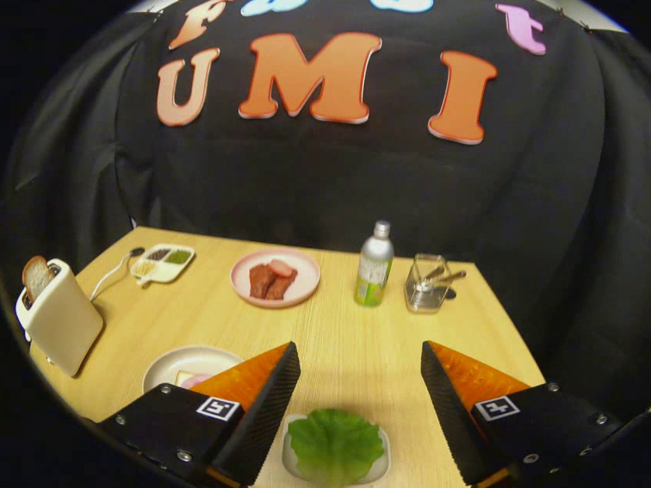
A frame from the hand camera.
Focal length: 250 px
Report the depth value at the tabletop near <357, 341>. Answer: Roughly 39.9 cm from the viewpoint.
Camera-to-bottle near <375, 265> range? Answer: Roughly 44.1 cm from the viewpoint.
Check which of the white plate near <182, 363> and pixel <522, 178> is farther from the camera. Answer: Pixel <522, 178> is the more distant one.
